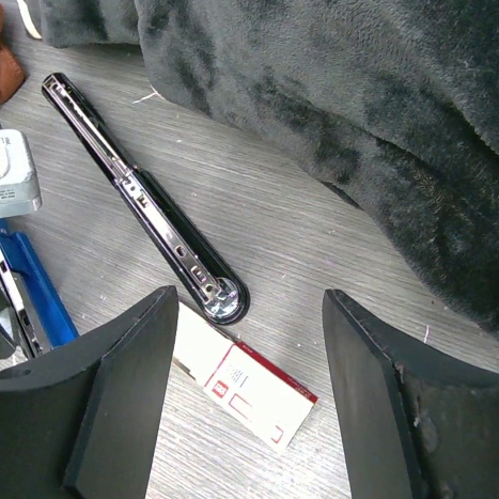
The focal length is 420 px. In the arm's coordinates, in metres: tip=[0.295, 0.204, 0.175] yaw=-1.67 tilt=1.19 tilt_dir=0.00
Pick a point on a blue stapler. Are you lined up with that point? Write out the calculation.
Blue stapler: at (45, 327)
Going straight down, the gripper lands at: (309, 337)
Gap right in the image ≈ -0.213 m
Gap up in the image ≈ 0.013 m
Image right, in the arm's axes = (cos(yaw), sin(yaw)) = (cos(-1.67), sin(-1.67)) = (-0.099, -0.995)
Image up, in the arm's axes = (-sin(yaw), cos(yaw)) = (0.995, -0.099)
Move = gap right · image right + gap up · image up = -0.213 · (-0.099, -0.995) + 0.013 · (0.995, -0.099) = (0.034, 0.211) m
New position = tip + move = (0.295, 0.204) + (0.034, 0.211) = (0.329, 0.415) m
Length of the move = √(0.034² + 0.211²) = 0.214 m
Lined up (within 0.02 m)? 0.214 ≥ 0.02, so no
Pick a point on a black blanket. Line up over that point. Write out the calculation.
Black blanket: at (442, 104)
Going straight down, the gripper lands at: (309, 337)
Gap right in the image ≈ 0.073 m
Gap up in the image ≈ 0.070 m
Image right, in the arm's axes = (cos(yaw), sin(yaw)) = (cos(-1.67), sin(-1.67)) = (-0.099, -0.995)
Image up, in the arm's axes = (-sin(yaw), cos(yaw)) = (0.995, -0.099)
Move = gap right · image right + gap up · image up = 0.073 · (-0.099, -0.995) + 0.070 · (0.995, -0.099) = (0.062, -0.080) m
New position = tip + move = (0.295, 0.204) + (0.062, -0.080) = (0.357, 0.124) m
Length of the move = √(0.062² + (-0.080)²) = 0.101 m
Lined up already (within 0.02 m)? 0.101 ≥ 0.02, so no
